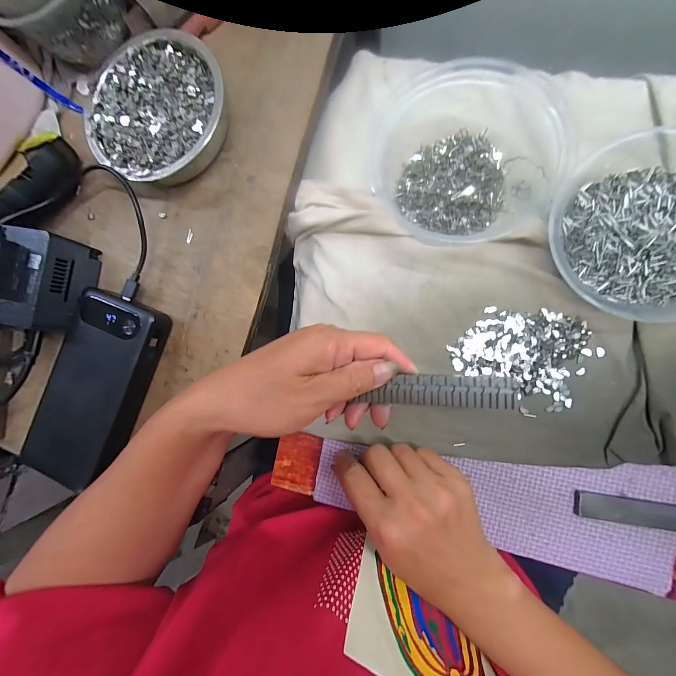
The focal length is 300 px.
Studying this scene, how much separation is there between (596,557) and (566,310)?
187 mm

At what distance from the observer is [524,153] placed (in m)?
0.25

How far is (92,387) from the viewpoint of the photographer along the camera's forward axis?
234 mm

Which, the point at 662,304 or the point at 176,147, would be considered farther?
the point at 176,147

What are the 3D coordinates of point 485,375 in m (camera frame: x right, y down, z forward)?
(0.117, 0.030, 0.238)

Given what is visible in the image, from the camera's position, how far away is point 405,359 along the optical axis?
187 millimetres

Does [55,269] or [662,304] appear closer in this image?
[662,304]

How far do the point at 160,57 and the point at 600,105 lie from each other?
360 mm

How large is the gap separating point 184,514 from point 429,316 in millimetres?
234

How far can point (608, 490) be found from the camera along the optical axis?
22.5 centimetres

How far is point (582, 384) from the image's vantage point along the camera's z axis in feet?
0.75

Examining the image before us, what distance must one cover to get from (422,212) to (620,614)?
1.25 meters

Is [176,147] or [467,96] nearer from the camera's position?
[176,147]

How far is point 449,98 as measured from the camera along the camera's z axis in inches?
10.60

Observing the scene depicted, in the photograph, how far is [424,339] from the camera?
0.25 meters

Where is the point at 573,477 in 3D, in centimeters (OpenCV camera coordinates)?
(18.1, 10.7, 22.9)

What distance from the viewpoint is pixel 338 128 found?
0.905ft

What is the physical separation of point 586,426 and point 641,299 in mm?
98

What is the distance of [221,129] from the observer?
10.08 inches

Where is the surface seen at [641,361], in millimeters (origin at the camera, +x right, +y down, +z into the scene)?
(222, 17, 219)

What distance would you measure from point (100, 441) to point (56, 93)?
319mm

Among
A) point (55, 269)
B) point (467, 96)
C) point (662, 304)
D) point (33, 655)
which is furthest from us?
point (467, 96)

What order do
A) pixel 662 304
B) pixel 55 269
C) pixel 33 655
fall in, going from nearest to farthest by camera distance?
1. pixel 33 655
2. pixel 662 304
3. pixel 55 269
